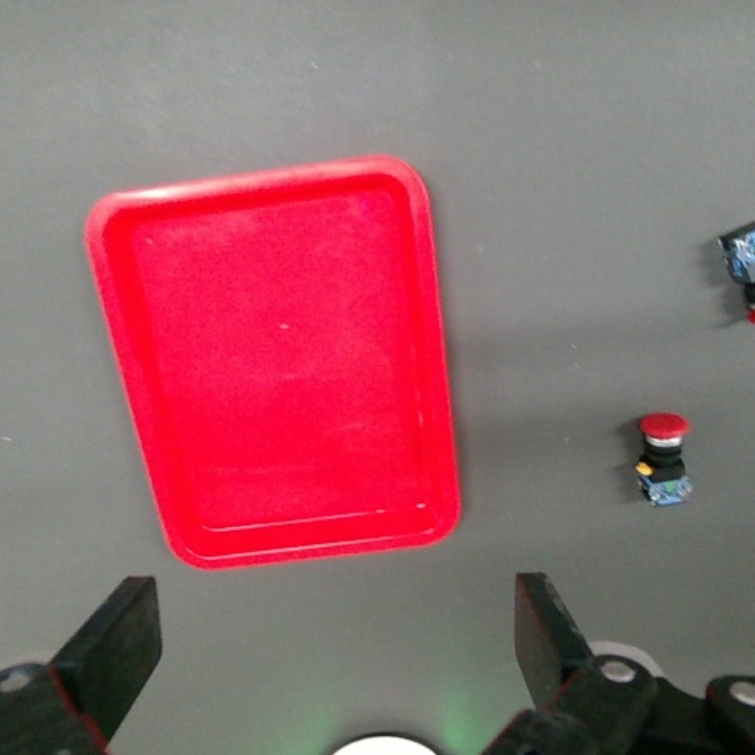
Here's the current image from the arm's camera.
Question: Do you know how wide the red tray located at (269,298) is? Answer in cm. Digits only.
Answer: 26.5

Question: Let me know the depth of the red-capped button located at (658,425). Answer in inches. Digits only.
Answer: 20.6

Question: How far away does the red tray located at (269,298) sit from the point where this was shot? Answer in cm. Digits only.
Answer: 50.6

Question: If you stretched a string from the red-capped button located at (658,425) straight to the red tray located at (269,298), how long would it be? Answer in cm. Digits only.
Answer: 34.9

